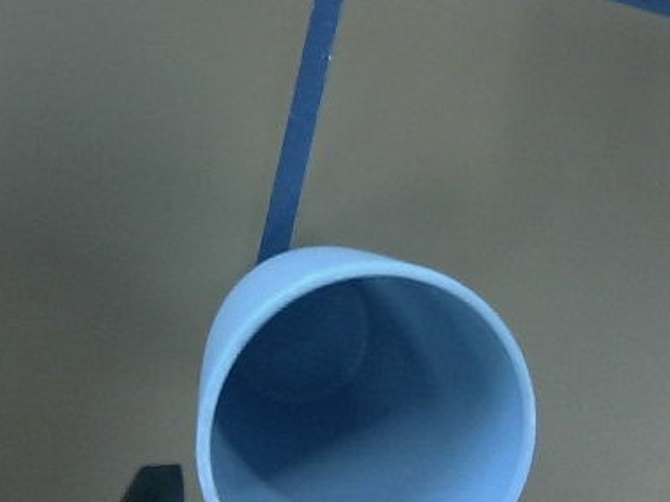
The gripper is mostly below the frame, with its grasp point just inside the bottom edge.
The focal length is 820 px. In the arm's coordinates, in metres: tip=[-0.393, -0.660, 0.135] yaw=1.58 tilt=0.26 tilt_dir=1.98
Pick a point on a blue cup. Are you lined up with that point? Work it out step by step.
Blue cup: at (368, 405)
Spot straight below the gripper: (313, 354)
Offset right in the image ≈ 0.014 m
Offset up in the image ≈ -0.014 m
Image right, in the arm's axes = (cos(yaw), sin(yaw)) = (cos(1.58), sin(1.58)) = (-0.009, 1.000)
Image up, in the arm's axes = (-sin(yaw), cos(yaw)) = (-1.000, -0.009)
Move = offset right × image right + offset up × image up = 0.014 × (-0.009, 1.000) + (-0.014) × (-1.000, -0.009) = (0.014, 0.014) m
New position = tip + move = (-0.393, -0.660) + (0.014, 0.014) = (-0.379, -0.646) m
Length of the move = √(0.014² + 0.014²) = 0.01980 m
Lined up (within 0.02 m)? 0.01980 < 0.02, so yes
